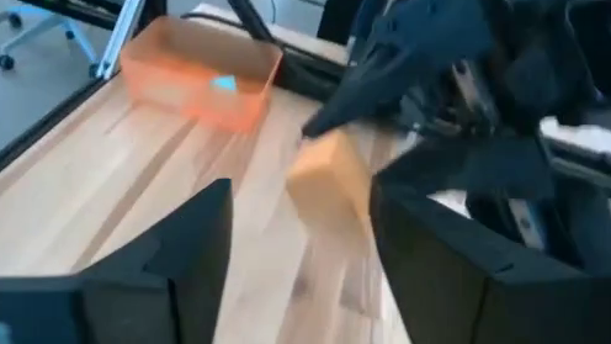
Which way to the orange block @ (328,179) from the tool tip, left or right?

right

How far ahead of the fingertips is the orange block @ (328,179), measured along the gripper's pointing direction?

1.6cm

